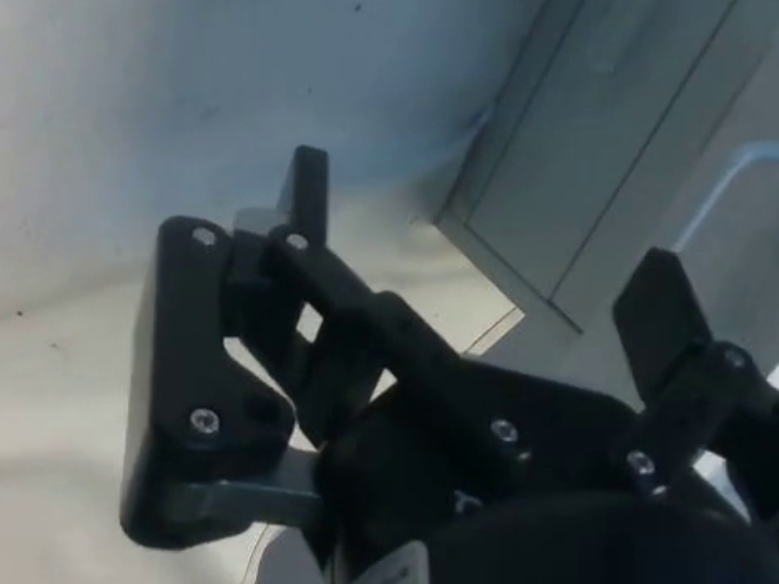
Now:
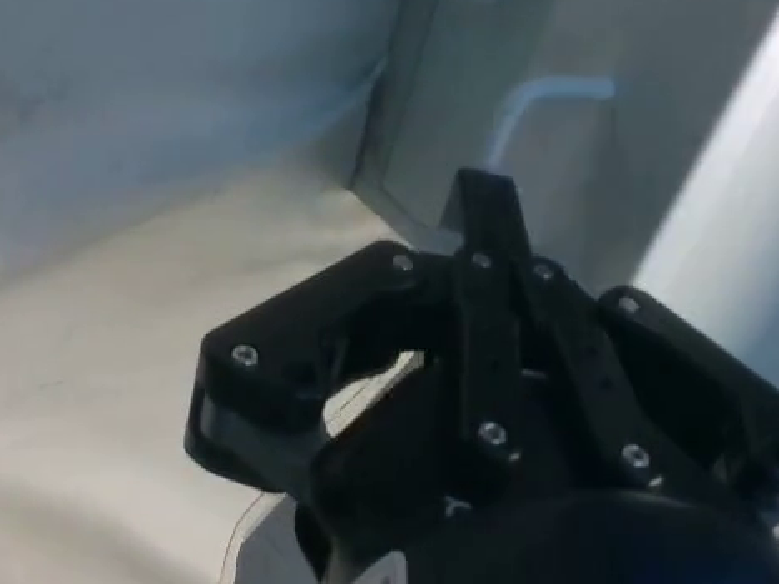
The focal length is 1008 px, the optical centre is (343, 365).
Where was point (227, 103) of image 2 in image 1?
[360, 133]
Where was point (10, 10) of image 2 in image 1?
[220, 27]
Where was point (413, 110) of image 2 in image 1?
[511, 160]
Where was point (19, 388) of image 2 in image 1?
[129, 368]
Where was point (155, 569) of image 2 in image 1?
[189, 562]
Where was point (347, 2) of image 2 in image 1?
[474, 58]
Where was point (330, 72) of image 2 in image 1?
[446, 117]
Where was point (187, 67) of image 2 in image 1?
[338, 96]
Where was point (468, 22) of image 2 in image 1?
[579, 89]
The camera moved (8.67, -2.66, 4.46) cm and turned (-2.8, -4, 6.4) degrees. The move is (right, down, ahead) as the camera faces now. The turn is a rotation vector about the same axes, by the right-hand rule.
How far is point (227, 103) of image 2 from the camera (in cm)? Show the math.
Match in image 1: (360, 133)
Lens distortion: small
With the camera's turn undone = (360, 133) rotated by (2.8, 4, -6.4) degrees = (402, 75)
Parallax in x = 402 - 227 = 175 px
Pixels from centre = 402 - 343 = 59 px
Depth = (focal length * move right - pixels from centre * move ahead) / parallax = (1008 * 8.67 - 59 * 4.46) / 175 = (8739.36 - 263.14) / 175 = 8476.22 / 175 = 48.4 cm
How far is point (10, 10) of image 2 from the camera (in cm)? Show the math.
Match in image 1: (220, 27)
Lens distortion: small
With the camera's turn undone = (220, 27) rotated by (2.8, 4, -6.4) degrees = (249, -14)
Parallax in x = 249 - 10 = 239 px
Pixels from centre = 249 - 343 = -94 px
Depth = (focal length * move right - pixels from centre * move ahead) / parallax = (1008 * 8.67 - (-94) * 4.46) / 239 = (8739.36 - (-419.24)) / 239 = 9158.6 / 239 = 38.3 cm
